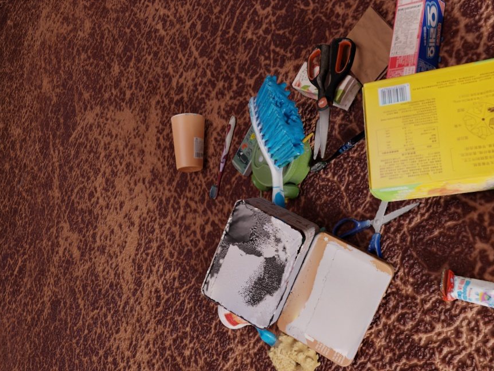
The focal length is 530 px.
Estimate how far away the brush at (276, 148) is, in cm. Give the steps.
Opposite edges: (254, 97), (284, 207)
Physical size across the view ≈ 19.5 cm
Size in the image = √((284 - 254)² + (207 - 97)²) = 114 px
Distance = focal length · physical size / size in the image = 530 · 19.5 / 114 = 90.7 cm
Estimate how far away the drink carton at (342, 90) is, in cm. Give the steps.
Opposite edges: (296, 74), (355, 95)
Physical size across the view ≈ 11.2 cm
Size in the image = √((355 - 296)² + (95 - 74)²) = 63 px
Distance = focal length · physical size / size in the image = 530 · 11.2 / 63 = 94.2 cm
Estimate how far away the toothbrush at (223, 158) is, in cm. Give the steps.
Opposite edges: (233, 116), (212, 198)
Physical size across the view ≈ 18.6 cm
Size in the image = √((233 - 212)² + (198 - 116)²) = 85 px
Distance = focal length · physical size / size in the image = 530 · 18.6 / 85 = 116.0 cm
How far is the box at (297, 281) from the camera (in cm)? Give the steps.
Opposite edges: (217, 245), (373, 319)
Physical size across the view ≈ 26.8 cm
Size in the image = √((373 - 217)² + (319 - 245)²) = 173 px
Distance = focal length · physical size / size in the image = 530 · 26.8 / 173 = 82.1 cm
